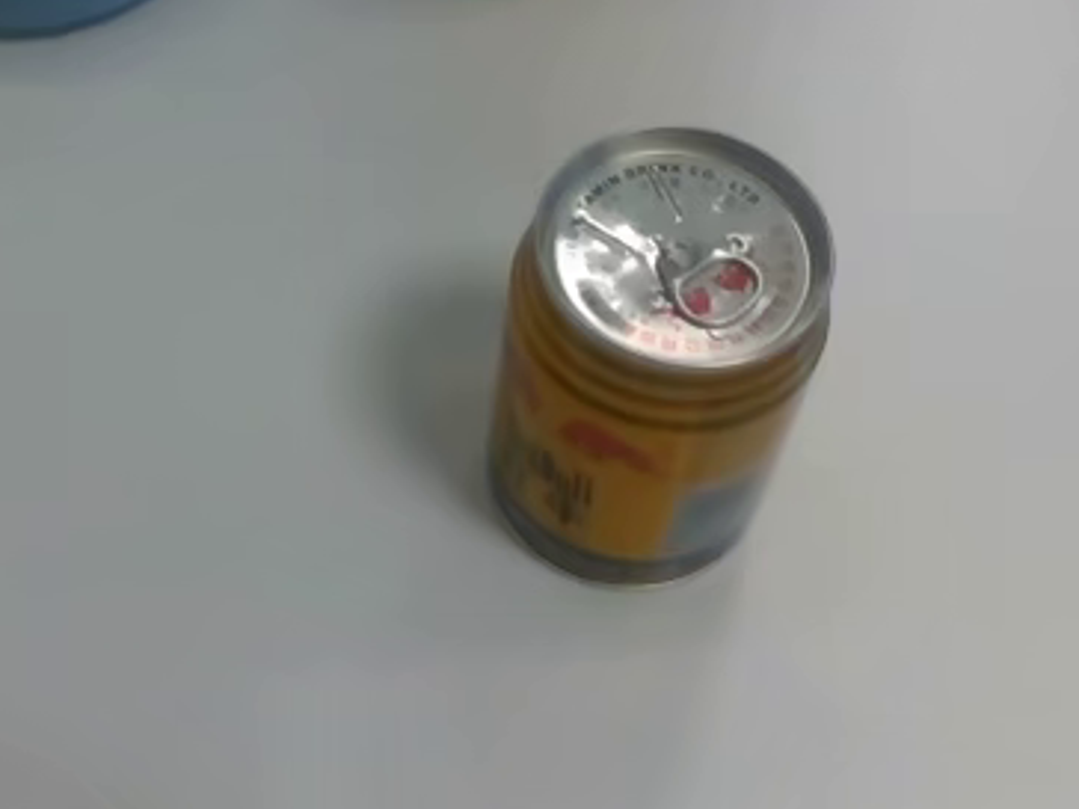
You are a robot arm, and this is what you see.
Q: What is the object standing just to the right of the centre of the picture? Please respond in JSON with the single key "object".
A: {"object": "drink can"}
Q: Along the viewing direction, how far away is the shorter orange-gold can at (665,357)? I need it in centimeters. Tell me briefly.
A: I'd say 33.3 cm.
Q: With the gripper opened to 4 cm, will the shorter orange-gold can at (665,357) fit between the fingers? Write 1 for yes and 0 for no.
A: 0
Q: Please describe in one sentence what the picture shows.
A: An orange-gold drink can with a silver pull-tab lid stands upright on a plain, pale surface, with part of a blue object visible in the top left corner.
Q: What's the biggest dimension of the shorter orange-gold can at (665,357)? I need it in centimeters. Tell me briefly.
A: 10.2 cm.
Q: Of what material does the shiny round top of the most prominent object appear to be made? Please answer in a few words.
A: Silver-coloured metal
